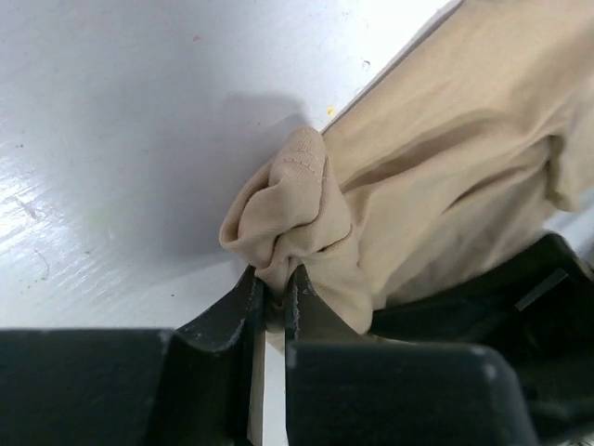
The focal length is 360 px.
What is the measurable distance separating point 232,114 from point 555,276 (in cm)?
18.8

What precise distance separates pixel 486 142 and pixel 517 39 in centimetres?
4.5

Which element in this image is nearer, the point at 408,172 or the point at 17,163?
the point at 17,163

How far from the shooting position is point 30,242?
0.112 meters

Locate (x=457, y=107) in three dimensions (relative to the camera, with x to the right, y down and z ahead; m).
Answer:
(0.073, -0.053, 0.162)

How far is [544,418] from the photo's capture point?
0.543 ft

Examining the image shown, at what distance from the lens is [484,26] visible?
5.78 inches

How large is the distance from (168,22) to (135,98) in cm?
2.3

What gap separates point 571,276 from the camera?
7.42 inches

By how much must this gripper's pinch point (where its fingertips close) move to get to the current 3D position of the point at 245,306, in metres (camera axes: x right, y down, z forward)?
(-0.007, 0.003, -0.054)

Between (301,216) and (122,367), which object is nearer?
(122,367)

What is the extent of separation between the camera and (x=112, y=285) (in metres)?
0.134

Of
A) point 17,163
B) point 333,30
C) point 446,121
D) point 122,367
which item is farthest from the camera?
point 446,121

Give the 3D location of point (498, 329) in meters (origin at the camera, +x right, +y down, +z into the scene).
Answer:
(0.124, 0.063, 0.219)

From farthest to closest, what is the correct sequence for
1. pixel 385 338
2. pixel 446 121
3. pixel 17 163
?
pixel 385 338 > pixel 446 121 > pixel 17 163

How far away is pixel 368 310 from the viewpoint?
0.637 ft

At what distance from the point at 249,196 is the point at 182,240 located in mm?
31

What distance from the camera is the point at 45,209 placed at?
0.109m

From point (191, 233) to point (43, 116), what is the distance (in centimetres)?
6.0

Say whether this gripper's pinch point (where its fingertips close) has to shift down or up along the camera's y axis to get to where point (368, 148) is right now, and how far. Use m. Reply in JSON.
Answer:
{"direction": "up", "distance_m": 0.050}

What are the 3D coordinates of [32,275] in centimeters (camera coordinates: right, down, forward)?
(-8.6, 1.6, 11.7)

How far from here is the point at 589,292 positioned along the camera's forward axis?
177 mm

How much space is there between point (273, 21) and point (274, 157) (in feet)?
0.145

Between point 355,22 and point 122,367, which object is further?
point 355,22

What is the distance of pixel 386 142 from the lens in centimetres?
15.6

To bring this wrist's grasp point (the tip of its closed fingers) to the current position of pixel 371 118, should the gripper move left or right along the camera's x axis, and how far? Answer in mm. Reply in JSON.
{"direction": "right", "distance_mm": 37}

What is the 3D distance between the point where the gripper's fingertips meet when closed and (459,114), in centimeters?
10.7
